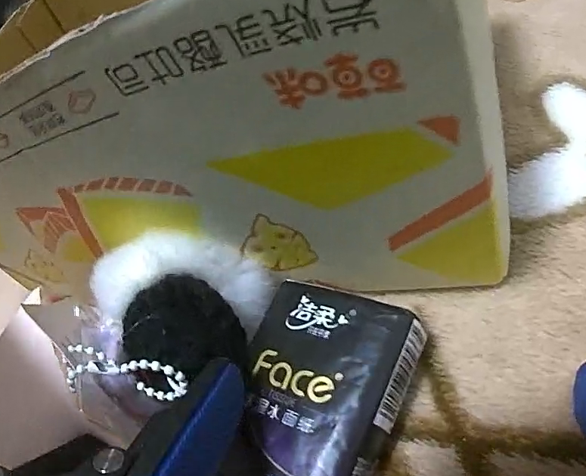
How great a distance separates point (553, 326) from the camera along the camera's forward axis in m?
0.113

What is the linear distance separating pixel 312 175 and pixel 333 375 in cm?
4.9

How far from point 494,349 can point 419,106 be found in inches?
2.95

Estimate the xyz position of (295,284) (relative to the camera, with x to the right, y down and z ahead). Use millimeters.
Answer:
(1, 13, 137)

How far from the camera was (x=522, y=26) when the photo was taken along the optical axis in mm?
190

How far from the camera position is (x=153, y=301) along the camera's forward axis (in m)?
0.122

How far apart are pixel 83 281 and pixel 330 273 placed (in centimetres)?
11.8

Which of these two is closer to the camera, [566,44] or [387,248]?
[387,248]

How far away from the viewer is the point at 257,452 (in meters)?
0.109

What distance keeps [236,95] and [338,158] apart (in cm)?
2.5

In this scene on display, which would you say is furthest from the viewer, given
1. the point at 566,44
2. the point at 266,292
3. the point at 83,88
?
the point at 566,44

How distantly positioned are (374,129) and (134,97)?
0.167ft

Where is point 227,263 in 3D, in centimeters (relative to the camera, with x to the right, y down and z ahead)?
(-1.9, 0.7, 13.4)

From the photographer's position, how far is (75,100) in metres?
0.096

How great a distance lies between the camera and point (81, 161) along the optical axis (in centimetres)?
11.5

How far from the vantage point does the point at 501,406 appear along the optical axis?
0.354 ft

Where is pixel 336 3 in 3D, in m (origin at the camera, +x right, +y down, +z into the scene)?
(0.005, -0.036, 0.066)

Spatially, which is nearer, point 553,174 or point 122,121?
point 122,121

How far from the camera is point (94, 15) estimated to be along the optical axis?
236mm

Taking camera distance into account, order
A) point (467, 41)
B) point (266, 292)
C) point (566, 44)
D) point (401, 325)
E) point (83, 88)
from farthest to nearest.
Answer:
1. point (566, 44)
2. point (266, 292)
3. point (401, 325)
4. point (83, 88)
5. point (467, 41)

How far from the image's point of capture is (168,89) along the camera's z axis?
89mm

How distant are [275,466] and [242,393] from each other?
2.0cm

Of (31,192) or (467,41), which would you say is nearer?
(467,41)
